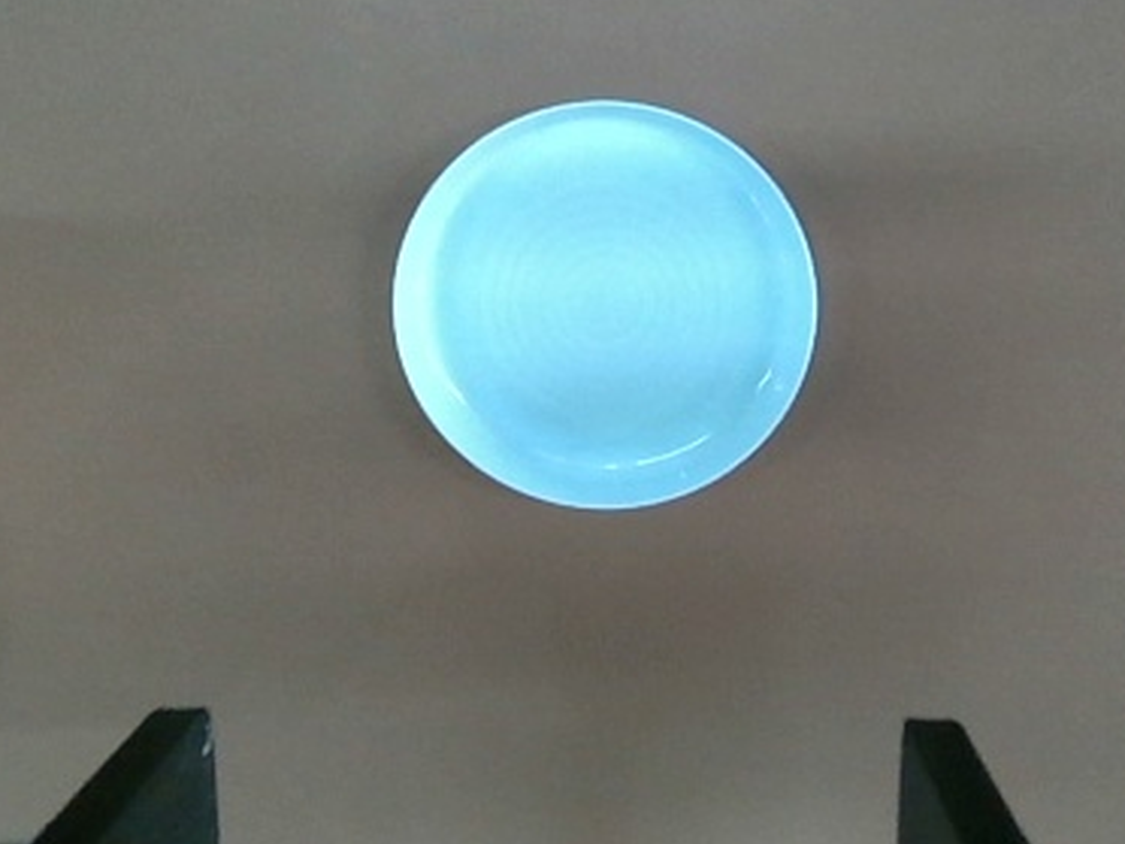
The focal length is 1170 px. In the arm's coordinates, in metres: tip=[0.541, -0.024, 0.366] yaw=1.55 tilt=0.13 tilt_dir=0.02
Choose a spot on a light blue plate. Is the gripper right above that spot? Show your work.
Light blue plate: pixel (609, 297)
Going straight down, the gripper lands at: (607, 252)
Gap right in the image ≈ 0.000 m
Gap up in the image ≈ -0.021 m
Image right, in the arm's axes = (cos(yaw), sin(yaw)) = (cos(1.55), sin(1.55)) = (0.021, 1.000)
Image up, in the arm's axes = (-sin(yaw), cos(yaw)) = (-1.000, 0.021)
Move = gap right × image right + gap up × image up = 0.000 × (0.021, 1.000) + (-0.021) × (-1.000, 0.021) = (0.021, 0.000) m
New position = tip + move = (0.541, -0.024) + (0.021, 0.000) = (0.562, -0.024) m
Length of the move = √(0.021² + 0.000²) = 0.021 m
Lined up (within 0.02 m)? 0.021 ≥ 0.02, so no
